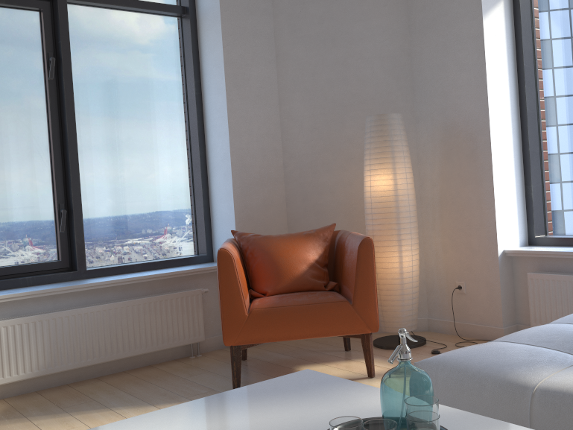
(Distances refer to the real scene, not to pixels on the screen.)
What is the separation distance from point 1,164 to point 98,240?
2.58 feet

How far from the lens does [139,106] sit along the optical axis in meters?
4.77

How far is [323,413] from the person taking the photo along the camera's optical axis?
1.82m

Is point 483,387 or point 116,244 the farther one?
point 116,244

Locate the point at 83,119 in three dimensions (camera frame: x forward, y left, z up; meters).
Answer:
(4.53, 1.37, 0.65)

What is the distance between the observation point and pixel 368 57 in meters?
4.79

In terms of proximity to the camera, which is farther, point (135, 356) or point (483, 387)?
point (135, 356)

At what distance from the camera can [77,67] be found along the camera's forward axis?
4.51 metres

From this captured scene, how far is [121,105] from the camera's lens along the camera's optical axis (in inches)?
185

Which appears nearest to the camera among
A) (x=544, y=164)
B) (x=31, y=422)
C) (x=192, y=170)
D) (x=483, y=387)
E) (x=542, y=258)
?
(x=483, y=387)

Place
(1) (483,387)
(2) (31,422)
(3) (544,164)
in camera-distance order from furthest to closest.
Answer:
(3) (544,164), (2) (31,422), (1) (483,387)

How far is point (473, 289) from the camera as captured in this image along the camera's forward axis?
4.44m

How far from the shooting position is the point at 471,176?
438 centimetres

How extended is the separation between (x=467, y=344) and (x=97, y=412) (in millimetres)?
2312

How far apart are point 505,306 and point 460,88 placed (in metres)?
1.48

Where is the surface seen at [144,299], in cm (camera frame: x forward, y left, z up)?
(431, 91, -54)

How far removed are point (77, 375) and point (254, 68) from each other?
2391 mm

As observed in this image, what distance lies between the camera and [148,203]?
4.80 meters

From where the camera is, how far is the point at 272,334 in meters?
3.63

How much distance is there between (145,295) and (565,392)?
120 inches

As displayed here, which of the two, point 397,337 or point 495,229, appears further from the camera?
point 397,337

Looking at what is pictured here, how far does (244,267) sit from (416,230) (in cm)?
118

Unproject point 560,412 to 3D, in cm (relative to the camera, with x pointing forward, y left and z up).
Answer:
(193, -81, -59)
